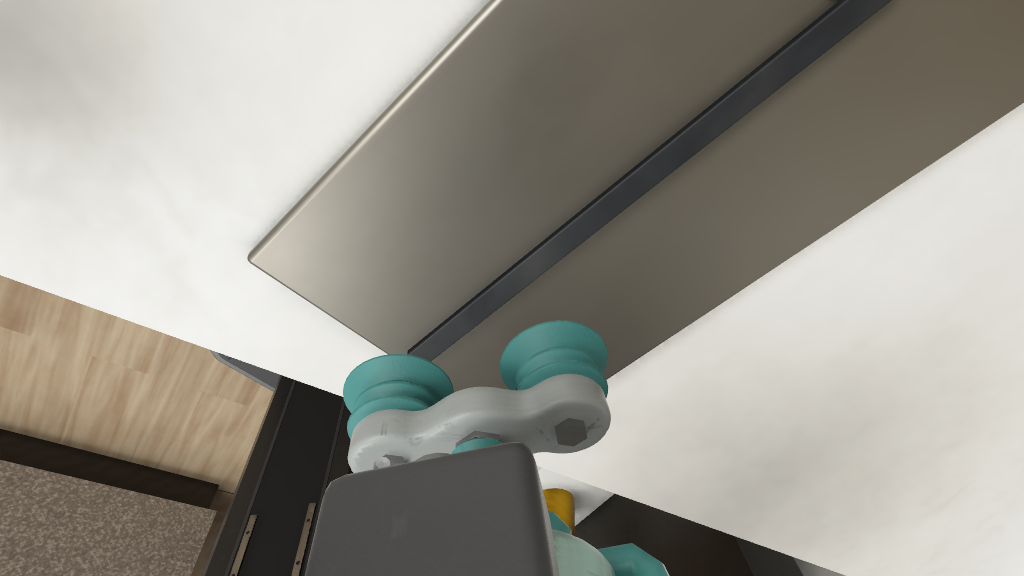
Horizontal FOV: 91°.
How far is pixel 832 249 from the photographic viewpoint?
25.4cm

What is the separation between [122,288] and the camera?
0.225 meters

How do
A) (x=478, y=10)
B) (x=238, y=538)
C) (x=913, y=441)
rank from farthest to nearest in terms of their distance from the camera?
(x=238, y=538)
(x=913, y=441)
(x=478, y=10)

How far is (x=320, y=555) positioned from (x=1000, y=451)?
512mm

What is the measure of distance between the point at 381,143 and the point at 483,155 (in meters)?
0.040

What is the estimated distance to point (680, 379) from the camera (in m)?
0.297

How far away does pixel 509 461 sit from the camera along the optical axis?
0.071 metres

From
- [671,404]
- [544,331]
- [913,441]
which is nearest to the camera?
[544,331]

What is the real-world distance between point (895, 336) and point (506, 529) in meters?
0.325

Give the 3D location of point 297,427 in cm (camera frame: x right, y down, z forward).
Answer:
(-37.4, 24.3, 87.3)

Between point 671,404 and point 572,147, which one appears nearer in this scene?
point 572,147

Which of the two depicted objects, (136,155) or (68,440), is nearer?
(136,155)

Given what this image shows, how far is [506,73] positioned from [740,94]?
3.56 inches

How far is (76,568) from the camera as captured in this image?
130.9 cm

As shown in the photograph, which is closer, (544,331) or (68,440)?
(544,331)

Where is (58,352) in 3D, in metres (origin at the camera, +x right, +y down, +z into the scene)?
(-1.218, 0.173, 1.345)

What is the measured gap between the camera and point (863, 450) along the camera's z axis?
1.178 ft

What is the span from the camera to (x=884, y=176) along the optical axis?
22.4cm

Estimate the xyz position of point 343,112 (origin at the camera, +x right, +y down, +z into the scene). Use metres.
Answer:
(-0.065, -0.067, 0.193)

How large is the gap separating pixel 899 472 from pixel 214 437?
175.8 centimetres

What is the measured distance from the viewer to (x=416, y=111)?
7.38 inches

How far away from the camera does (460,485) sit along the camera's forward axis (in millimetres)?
69

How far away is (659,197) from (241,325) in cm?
20.5
